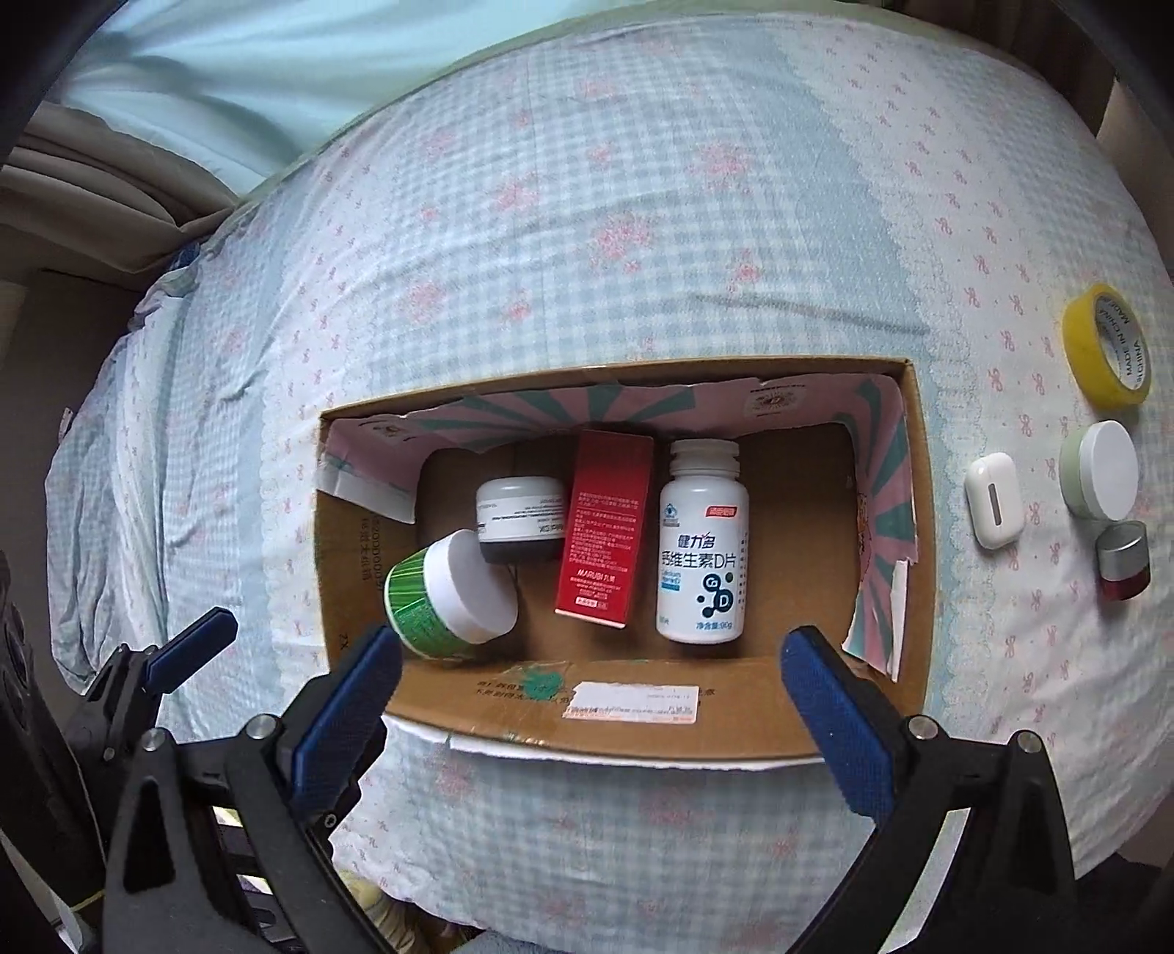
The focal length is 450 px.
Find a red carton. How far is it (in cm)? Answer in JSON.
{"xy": [606, 529], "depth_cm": 23.9}
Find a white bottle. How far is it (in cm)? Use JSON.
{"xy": [703, 544], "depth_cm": 21.7}
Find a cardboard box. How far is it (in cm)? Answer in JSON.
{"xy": [734, 723], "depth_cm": 17.8}
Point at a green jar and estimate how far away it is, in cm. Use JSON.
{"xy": [448, 599], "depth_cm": 23.2}
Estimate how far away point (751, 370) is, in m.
0.168
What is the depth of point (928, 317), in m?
0.214
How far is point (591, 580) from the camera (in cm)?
24.0
